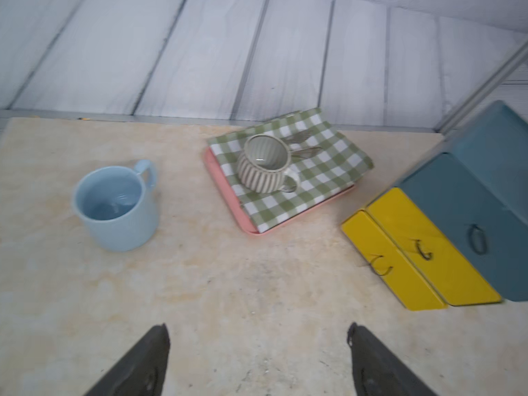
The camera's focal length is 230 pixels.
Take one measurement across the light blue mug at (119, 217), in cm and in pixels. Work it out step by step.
Physical span ≈ 12.5 cm
Opposite edges: (110, 166), (126, 250)
Span in the image = √((126 - 110)² + (250 - 166)²) = 86 px
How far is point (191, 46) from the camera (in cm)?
47.2
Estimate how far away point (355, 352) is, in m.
0.09
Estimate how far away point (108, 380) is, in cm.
6.4
